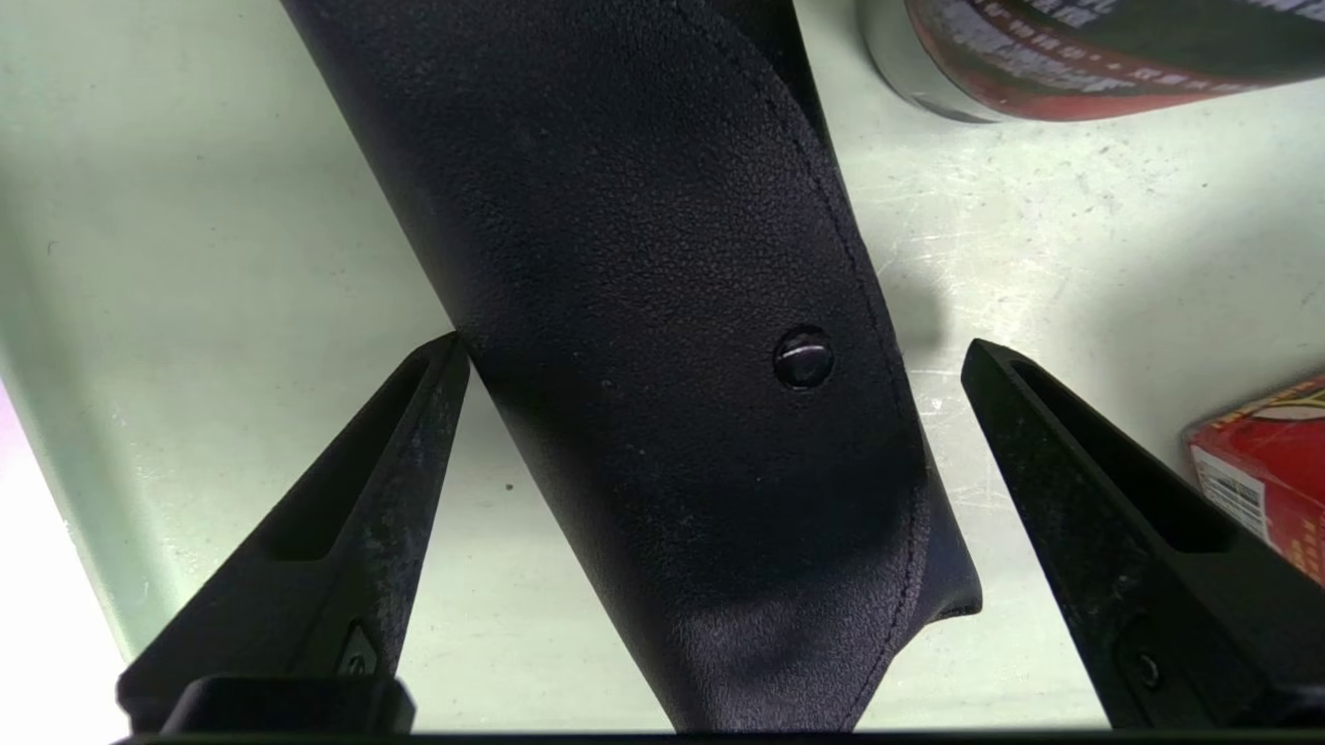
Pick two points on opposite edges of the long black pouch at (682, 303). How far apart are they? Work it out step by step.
True span ~ 6.4 cm
Edges: (494, 403), (852, 214)
Span in pixels = sqrt((852 - 494)**2 + (403 - 214)**2) = 405 px
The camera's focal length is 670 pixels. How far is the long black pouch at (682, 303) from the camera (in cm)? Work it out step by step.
Depth = focal length * true span / span in pixels = 670 * 6.4 / 405 = 10.6 cm
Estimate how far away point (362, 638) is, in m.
0.08
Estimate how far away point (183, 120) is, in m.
0.12
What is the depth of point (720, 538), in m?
0.11
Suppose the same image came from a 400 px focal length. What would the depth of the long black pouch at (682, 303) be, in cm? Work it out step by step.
Depth = focal length * true span / span in pixels = 400 * 6.4 / 405 = 6.3 cm
